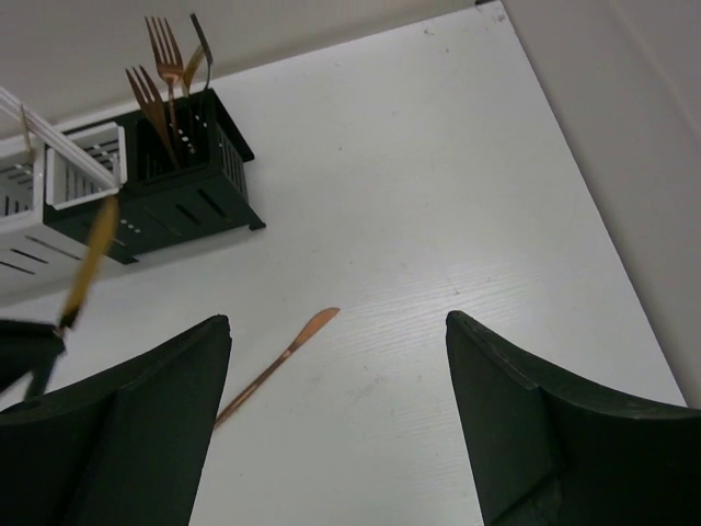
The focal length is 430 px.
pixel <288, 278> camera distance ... 50 centimetres
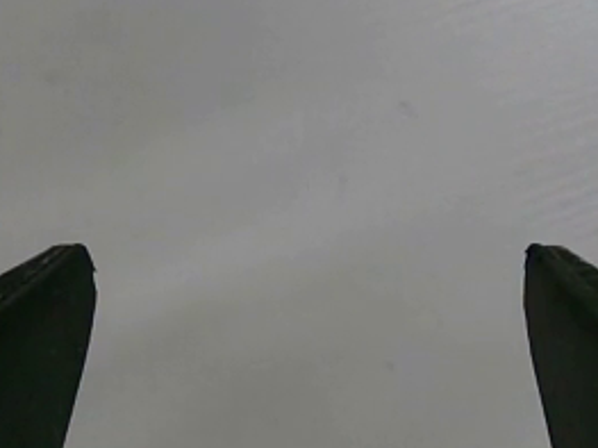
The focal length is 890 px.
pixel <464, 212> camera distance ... 32 centimetres
